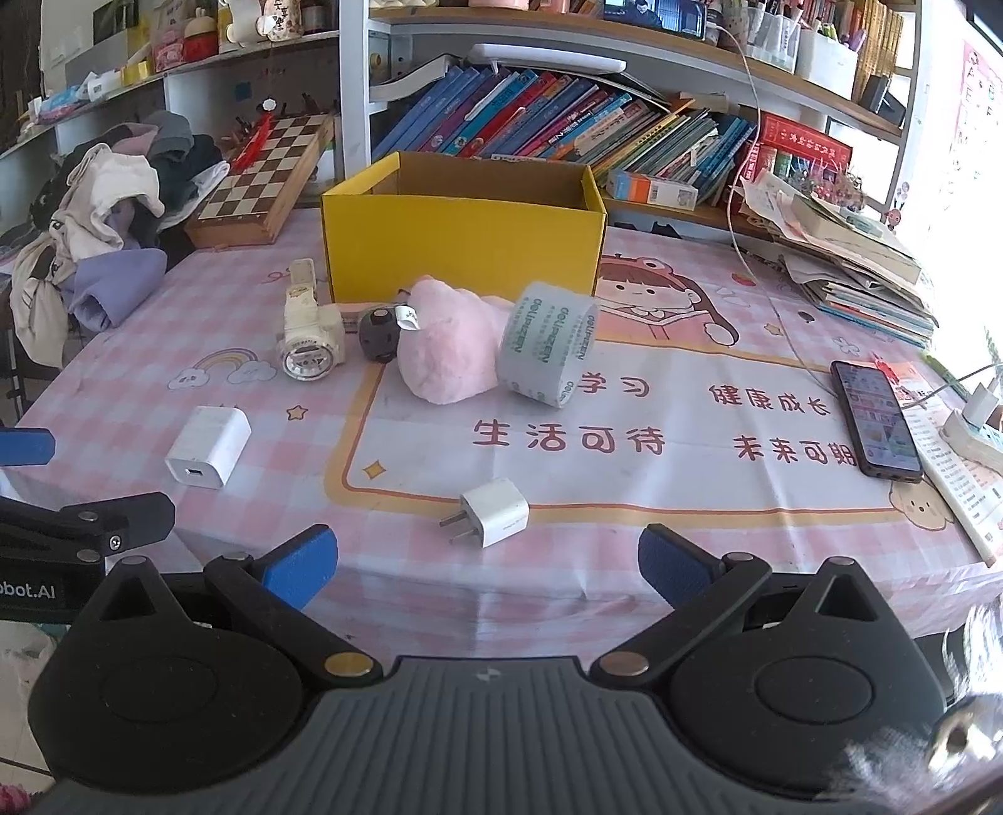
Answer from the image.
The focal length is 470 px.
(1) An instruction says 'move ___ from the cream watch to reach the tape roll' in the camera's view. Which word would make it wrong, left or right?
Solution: Left.
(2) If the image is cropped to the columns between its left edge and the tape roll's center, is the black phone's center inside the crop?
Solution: No.
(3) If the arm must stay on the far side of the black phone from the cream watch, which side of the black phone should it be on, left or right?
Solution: Right.
